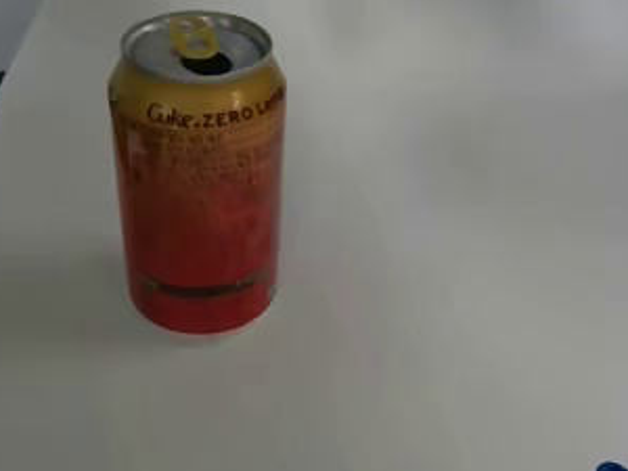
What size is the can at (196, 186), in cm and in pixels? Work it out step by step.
Actual size ≈ 12.9 cm
Opposite edges: (196, 11), (196, 331)
Size in the image = 331 - 11 = 320 px
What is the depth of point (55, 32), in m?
0.578
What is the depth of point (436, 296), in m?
0.383
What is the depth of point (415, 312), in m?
0.373
